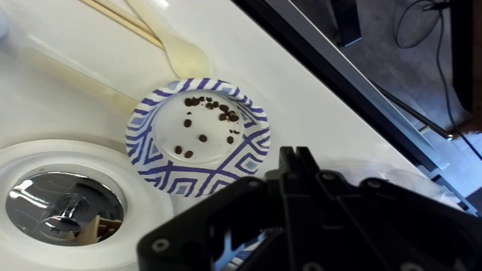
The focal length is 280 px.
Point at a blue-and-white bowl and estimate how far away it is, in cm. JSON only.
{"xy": [194, 176], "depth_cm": 33.3}
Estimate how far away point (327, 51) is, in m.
0.344
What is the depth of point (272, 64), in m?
0.291
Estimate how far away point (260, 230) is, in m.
0.123
